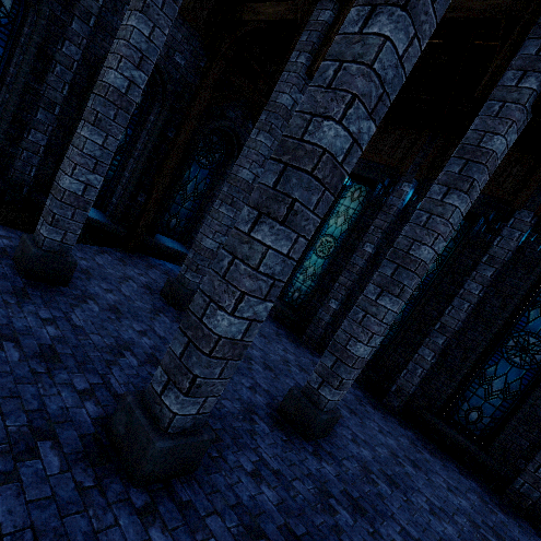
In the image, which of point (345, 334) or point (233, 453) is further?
point (345, 334)

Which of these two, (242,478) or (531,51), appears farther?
(531,51)

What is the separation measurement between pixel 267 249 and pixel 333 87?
127 centimetres

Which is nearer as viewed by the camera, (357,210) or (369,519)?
(369,519)

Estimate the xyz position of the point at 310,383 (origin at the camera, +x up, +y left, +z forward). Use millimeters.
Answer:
(-1806, -630, 5482)

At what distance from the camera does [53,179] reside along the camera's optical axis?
8.10m

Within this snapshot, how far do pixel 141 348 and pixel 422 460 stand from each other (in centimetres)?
611

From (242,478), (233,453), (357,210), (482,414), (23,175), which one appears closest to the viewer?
(242,478)

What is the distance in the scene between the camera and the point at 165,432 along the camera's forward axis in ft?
9.49

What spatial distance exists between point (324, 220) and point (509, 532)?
9169 millimetres

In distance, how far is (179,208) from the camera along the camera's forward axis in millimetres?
11492

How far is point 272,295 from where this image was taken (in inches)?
119

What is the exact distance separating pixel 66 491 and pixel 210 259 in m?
5.66

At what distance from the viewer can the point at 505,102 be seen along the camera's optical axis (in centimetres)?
504

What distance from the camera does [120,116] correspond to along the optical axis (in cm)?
531

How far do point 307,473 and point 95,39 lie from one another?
942 cm

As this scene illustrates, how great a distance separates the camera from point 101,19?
773 centimetres

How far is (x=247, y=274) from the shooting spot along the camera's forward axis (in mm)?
2761

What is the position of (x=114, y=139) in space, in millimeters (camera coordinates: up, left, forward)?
(1986, 2407, 5377)

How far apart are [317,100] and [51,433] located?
11.6 feet

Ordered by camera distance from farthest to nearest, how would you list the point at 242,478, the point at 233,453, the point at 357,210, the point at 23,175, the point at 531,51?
1. the point at 357,210
2. the point at 23,175
3. the point at 531,51
4. the point at 233,453
5. the point at 242,478

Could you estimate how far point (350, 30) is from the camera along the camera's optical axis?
2.79 metres

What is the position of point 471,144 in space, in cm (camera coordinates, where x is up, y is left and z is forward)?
(167, -269, 513)
